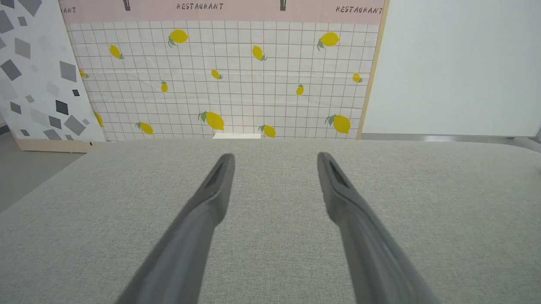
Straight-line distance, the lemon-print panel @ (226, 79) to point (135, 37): 39.1 cm.
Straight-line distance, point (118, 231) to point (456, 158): 58.6 cm.
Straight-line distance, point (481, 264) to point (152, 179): 45.1 cm.
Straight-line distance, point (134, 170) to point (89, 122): 93.5 cm.
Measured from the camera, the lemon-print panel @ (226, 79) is 90.3 cm away.
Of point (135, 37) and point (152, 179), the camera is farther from point (135, 37).
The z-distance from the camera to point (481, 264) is 22.4 cm.
